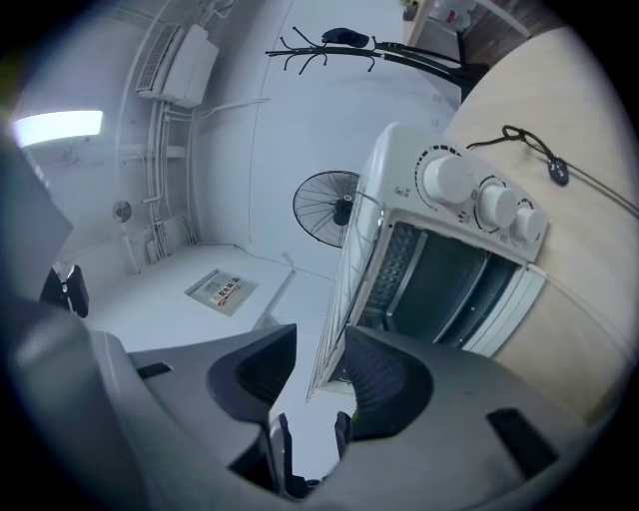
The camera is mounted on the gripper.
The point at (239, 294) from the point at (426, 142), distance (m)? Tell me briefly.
About 1.5 m apart.
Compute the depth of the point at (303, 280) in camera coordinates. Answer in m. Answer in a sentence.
It's roughly 1.6 m from the lens.
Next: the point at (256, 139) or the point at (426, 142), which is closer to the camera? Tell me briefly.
Closer: the point at (426, 142)
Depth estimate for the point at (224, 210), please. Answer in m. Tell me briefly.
Estimated at 1.7 m.
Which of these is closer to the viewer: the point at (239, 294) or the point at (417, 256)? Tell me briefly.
The point at (417, 256), I think.
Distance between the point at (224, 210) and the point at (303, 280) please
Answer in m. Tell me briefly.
Estimated: 1.3 m.
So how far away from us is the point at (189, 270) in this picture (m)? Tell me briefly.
Maybe 1.3 m.
